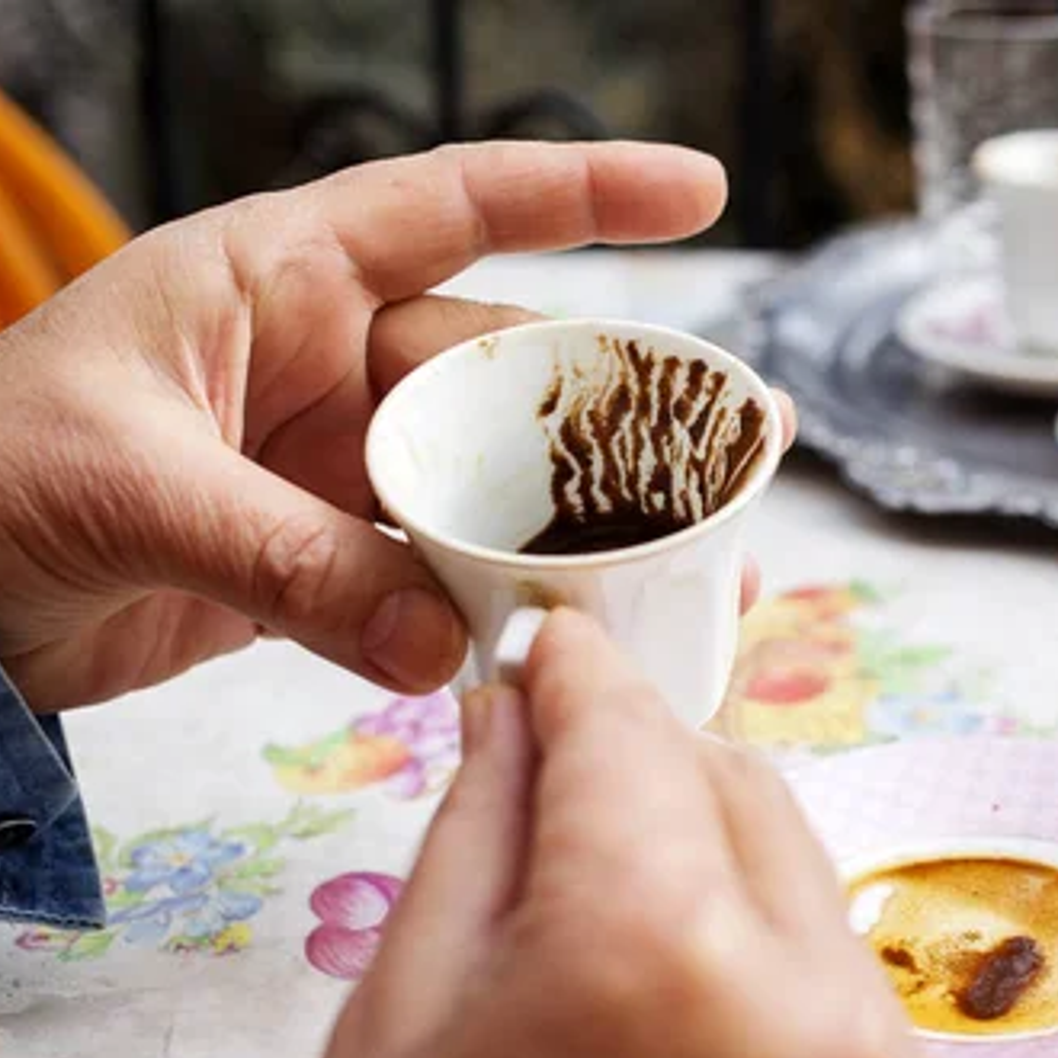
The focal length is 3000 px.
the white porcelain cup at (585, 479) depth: 21.5 in
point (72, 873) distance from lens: 21.5 in
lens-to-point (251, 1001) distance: 20.6 in
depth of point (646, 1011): 15.8 in
